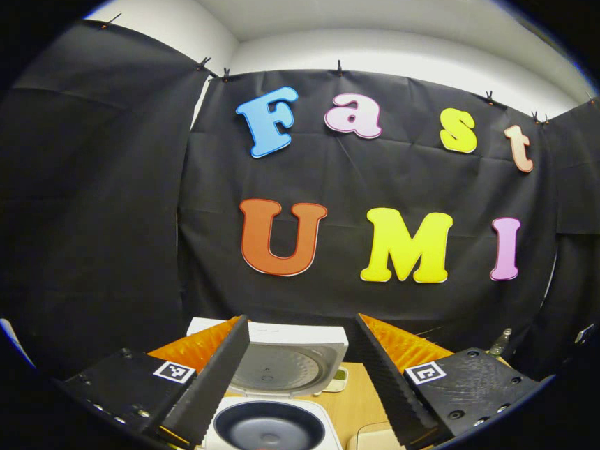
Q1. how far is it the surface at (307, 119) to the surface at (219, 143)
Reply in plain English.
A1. The estimated distance from the surface at (219, 143) to the surface at (307, 119) is 37.2 centimeters.

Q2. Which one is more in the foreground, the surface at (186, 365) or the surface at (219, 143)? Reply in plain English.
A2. For the surface at (186, 365) versus the surface at (219, 143), closer to the camera is the surface at (186, 365).

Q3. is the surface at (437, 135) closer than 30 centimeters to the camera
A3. No

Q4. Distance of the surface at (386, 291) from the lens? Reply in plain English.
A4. The estimated depth of the surface at (386, 291) from the camera is 72.5 centimeters.

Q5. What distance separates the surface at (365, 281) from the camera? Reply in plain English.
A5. The camera is separated from the surface at (365, 281) by 73.9 centimeters.

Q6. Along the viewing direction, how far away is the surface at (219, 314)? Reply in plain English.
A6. The camera depth at the surface at (219, 314) is 79.2 centimeters.

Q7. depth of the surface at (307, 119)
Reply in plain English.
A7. Seen from the camera, the surface at (307, 119) lies at a depth of 79.4 centimeters.

